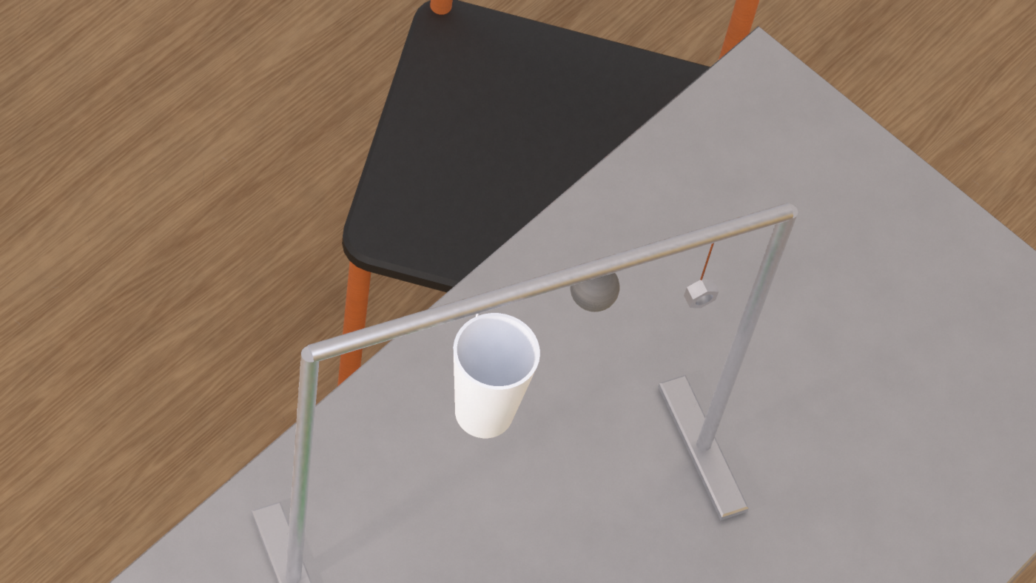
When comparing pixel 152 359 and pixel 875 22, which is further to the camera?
pixel 875 22

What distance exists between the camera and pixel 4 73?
3.911m

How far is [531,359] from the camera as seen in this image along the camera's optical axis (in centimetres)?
227.1

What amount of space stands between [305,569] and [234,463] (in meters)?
1.051

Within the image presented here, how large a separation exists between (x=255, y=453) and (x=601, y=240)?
3.167 feet

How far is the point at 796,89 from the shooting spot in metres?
2.961

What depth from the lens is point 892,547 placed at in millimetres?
2694

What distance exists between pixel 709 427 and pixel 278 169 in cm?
136.0

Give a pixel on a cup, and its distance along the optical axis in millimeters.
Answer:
(493, 363), 2326 millimeters

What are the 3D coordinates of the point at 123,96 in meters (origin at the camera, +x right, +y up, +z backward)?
(-0.575, 0.285, -3.912)

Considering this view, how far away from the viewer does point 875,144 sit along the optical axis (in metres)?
2.935

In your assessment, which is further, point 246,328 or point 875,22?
point 875,22

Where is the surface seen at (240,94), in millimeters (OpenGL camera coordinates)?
(-408, 290, -3935)

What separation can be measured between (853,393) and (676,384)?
18.8cm

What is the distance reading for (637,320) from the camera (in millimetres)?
2794

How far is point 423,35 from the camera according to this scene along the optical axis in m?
3.460

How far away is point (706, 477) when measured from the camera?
2.698m

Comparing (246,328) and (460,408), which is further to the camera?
(246,328)
